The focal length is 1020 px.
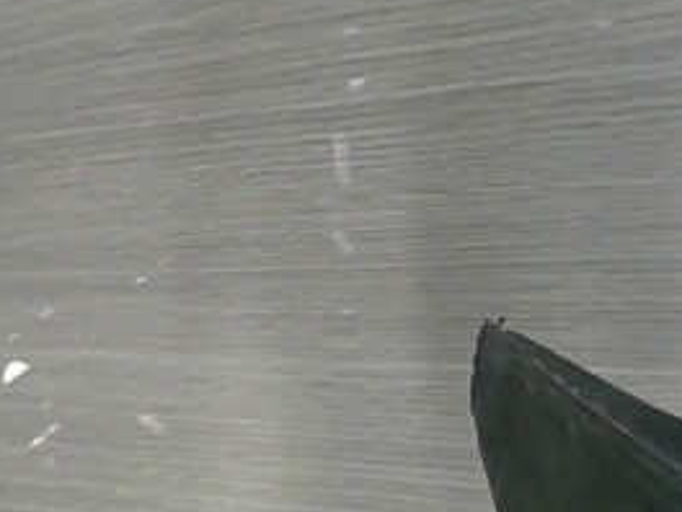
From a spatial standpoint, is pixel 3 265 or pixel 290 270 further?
pixel 3 265

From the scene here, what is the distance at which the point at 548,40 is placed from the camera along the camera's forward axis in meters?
0.307

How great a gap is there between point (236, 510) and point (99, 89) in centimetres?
15.9

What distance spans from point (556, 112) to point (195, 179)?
0.122 metres

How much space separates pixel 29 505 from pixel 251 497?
0.312ft

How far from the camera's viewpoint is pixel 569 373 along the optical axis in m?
0.124

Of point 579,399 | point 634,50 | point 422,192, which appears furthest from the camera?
point 422,192

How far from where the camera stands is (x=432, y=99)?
1.048ft

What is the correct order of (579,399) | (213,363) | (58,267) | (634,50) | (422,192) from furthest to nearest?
(58,267)
(213,363)
(422,192)
(634,50)
(579,399)

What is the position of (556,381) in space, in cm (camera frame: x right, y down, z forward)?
(2.4, 1.4, 12.1)

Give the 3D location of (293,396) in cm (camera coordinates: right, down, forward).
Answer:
(-1.6, 4.6, 33.4)

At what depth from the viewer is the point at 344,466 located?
1.072ft

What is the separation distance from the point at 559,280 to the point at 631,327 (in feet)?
0.076

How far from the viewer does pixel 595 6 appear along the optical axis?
30.2 centimetres

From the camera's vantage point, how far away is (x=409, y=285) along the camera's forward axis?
321 mm

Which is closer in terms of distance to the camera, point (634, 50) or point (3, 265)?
point (634, 50)

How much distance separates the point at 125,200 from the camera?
361mm

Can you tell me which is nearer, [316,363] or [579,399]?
[579,399]

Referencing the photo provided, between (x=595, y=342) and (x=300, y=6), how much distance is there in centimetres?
14.1

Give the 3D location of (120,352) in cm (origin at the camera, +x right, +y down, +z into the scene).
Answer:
(-8.0, 3.5, 36.0)

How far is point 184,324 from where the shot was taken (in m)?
0.350

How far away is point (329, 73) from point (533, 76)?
2.56 inches

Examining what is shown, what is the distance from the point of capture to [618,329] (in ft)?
0.977
